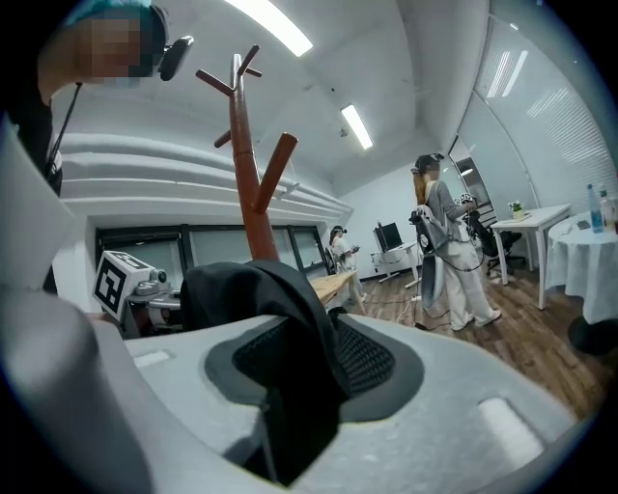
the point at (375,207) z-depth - 12 feet
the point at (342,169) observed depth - 14 feet
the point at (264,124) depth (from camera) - 7 feet
